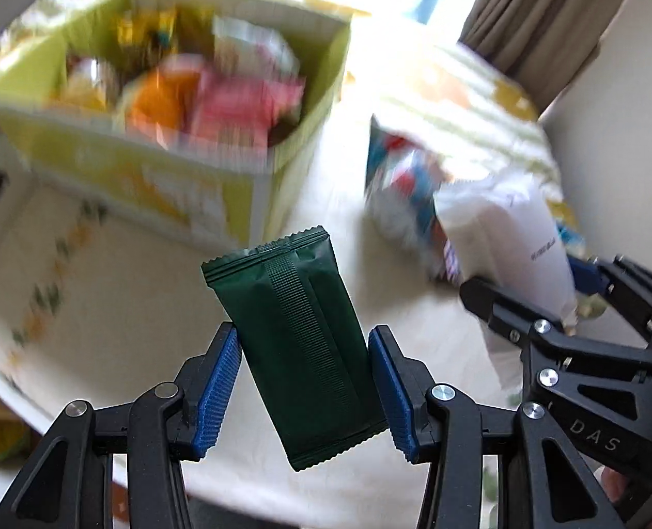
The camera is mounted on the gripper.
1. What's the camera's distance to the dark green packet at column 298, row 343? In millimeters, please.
It's about 110 mm away.
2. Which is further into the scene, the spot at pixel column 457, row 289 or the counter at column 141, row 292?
The spot at pixel column 457, row 289 is further away.
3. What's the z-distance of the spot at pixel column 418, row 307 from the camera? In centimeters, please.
The depth is 29 cm.
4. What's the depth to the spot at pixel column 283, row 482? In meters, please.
Its depth is about 0.20 m.
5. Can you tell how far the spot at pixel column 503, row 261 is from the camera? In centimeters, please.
Somewhere near 13 cm.
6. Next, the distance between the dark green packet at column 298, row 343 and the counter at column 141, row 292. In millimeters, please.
It comes to 187 mm.
